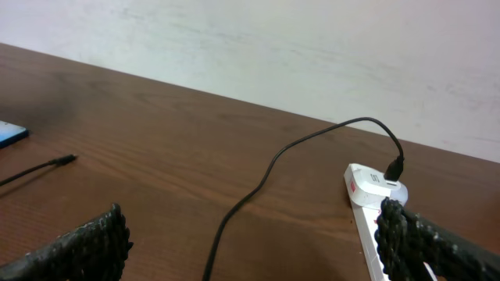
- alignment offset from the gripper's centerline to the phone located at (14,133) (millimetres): 338 to the left, then 71 down
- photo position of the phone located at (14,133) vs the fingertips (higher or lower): higher
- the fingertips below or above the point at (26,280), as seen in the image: above
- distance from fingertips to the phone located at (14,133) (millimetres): 431
